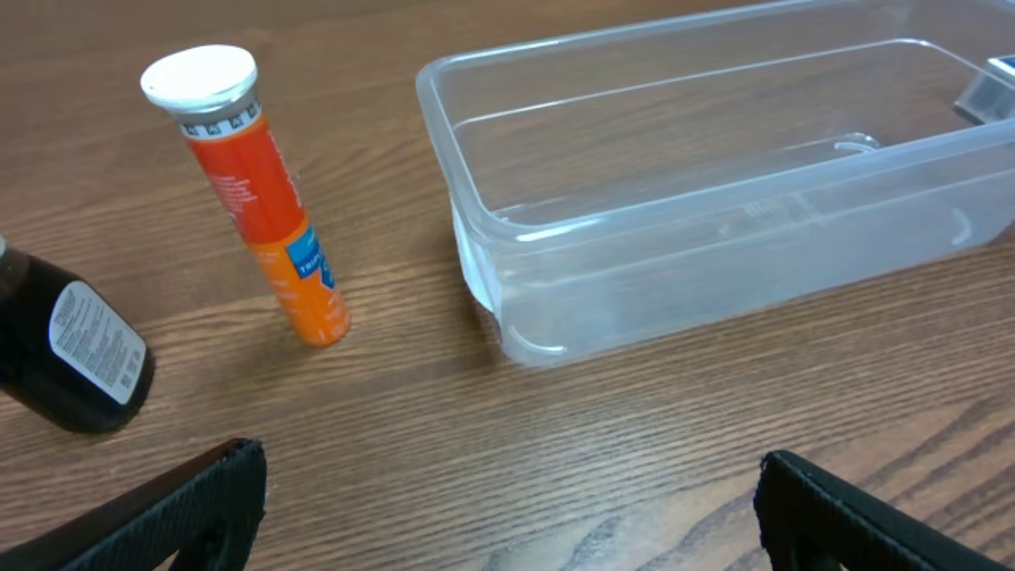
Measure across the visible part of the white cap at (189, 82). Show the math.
Actual span ≈ 3.3 cm
Edges: (145, 93), (255, 66)
Span in pixels = √((255 − 145)² + (93 − 66)²) = 113 px
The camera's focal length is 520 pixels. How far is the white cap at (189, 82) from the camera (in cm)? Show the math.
Depth = focal length × actual span / span in pixels = 520 × 3.3 / 113 = 15.2 cm
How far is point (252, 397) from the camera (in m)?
0.242
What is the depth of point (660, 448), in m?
0.221
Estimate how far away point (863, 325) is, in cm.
25.9
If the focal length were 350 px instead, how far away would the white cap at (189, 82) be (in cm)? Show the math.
Depth = focal length × actual span / span in pixels = 350 × 3.3 / 113 = 10.2 cm
